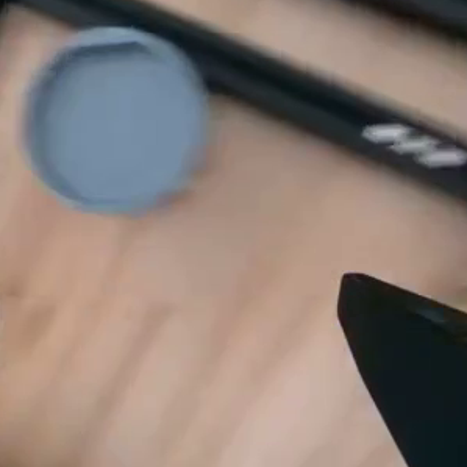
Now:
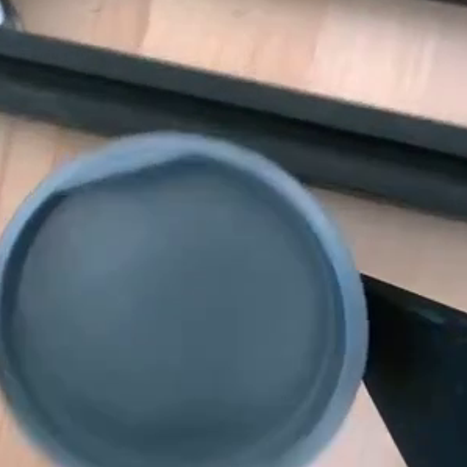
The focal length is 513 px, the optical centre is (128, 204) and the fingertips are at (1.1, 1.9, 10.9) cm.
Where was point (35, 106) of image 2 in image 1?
[76, 19]
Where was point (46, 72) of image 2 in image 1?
out of view
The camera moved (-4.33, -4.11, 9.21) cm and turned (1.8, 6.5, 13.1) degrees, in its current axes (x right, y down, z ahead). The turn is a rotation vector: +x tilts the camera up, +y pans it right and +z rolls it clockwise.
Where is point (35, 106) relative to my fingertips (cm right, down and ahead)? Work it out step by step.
Same point in image 1: (76, 19)
Lens distortion: small
Corrected for the turn = (76, 19) rotated by (-1.8, -6.5, -13.1) degrees = (-22, 56)
Parallax in x = -22 - 35 = -57 px
Pixels from centre = -22 - 128 = -150 px
Depth = (focal length × move right - pixels from centre × move ahead) / parallax = (513 × (-4.33) - (-150) × 9.21) / (-57) = (-2221.29 - (-1381.5)) / (-57) = -839.79 / (-57) = 14.7 cm
Right of the camera = (x - centre x) × depth / focal length = (35 - 128) × 14.7 / 513 = -2.7 cm
Down from the camera = (y - centre y) × depth / focal length = (106 - 204) × 14.7 / 513 = -2.8 cm
Offset = (right, down, depth) - fingertips = (-2.7, -2.8, 14.7) - (1.1, 1.9, 10.9) = (-3.8, -4.7, 3.8) cm
Between the fingers? no
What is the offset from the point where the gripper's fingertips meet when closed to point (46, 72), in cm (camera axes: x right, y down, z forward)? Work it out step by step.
Same point in image 1: out of view, so can't triangulate
Estimated depth ≈ 14.9 cm
Right of the camera = (x - centre x) × depth / focal length = (46 - 128) × 14.9 / 513 = -2.4 cm
Down from the camera = (y - centre y) × depth / focal length = (72 - 204) × 14.9 / 513 = -3.8 cm
Offset = (right, down, depth) - fingertips = (-2.4, -3.8, 14.9) - (1.1, 1.9, 10.9) = (-3.5, -5.7, 4.0) cm
Between the fingers? no
